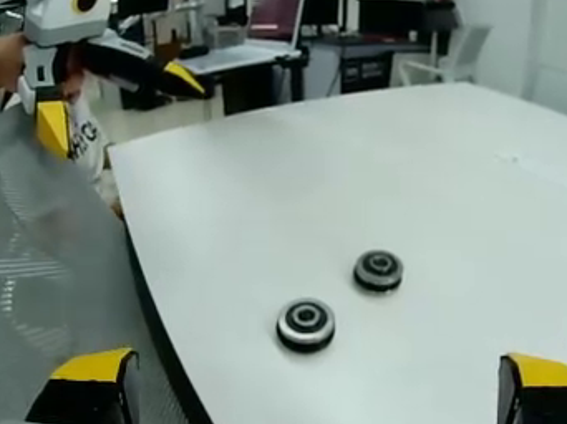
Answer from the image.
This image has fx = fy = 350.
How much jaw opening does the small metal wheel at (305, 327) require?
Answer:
For the small metal wheel at (305, 327), the width is 4.0 cm.
